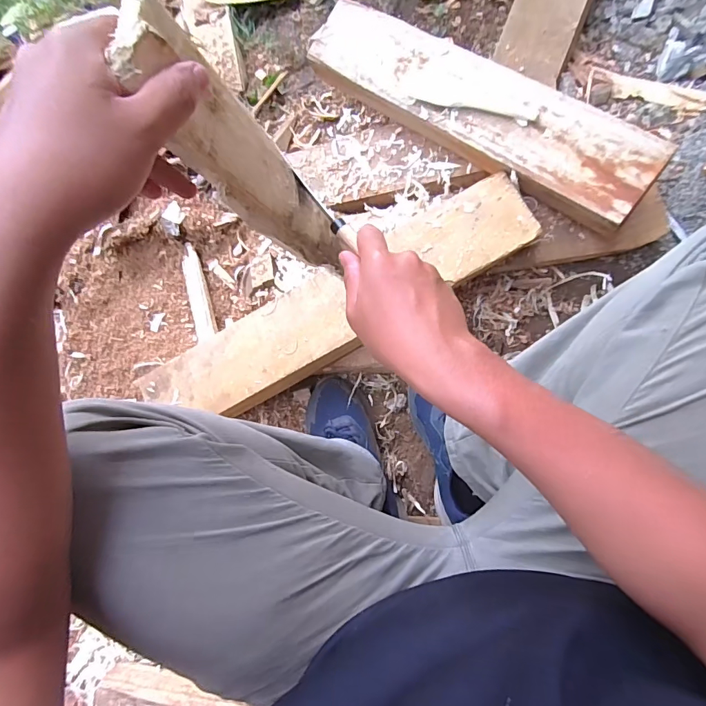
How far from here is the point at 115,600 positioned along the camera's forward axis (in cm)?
29.1

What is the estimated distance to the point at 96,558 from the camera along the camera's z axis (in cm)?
28.3

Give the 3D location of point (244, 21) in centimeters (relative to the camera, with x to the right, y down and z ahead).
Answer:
(-25.8, -78.5, 107.1)

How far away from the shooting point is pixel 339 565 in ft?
1.195

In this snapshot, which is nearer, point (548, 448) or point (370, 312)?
point (548, 448)

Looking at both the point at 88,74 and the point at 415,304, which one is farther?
the point at 415,304

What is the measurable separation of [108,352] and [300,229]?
1.838ft

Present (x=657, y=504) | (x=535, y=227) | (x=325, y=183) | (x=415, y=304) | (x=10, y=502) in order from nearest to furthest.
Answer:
(x=10, y=502), (x=657, y=504), (x=415, y=304), (x=535, y=227), (x=325, y=183)

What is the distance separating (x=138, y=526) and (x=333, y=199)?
0.623 m

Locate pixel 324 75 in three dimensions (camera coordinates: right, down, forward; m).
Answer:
(-0.049, -0.466, 0.754)

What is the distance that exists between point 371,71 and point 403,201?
20.3 centimetres

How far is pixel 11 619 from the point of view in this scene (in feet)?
0.739

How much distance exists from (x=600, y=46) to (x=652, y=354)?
2.230ft

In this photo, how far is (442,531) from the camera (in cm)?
45.0

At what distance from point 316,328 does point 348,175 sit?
0.294 metres

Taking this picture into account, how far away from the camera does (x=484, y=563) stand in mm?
407

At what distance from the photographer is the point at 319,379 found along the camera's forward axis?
73.3 cm

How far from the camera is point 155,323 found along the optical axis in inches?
31.86

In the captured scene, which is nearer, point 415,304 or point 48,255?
point 48,255

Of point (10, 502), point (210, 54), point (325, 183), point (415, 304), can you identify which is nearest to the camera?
point (10, 502)

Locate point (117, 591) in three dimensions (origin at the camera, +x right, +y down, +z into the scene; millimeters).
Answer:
(-162, 165, 288)

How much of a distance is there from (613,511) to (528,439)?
0.063m

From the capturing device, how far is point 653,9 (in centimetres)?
73.8
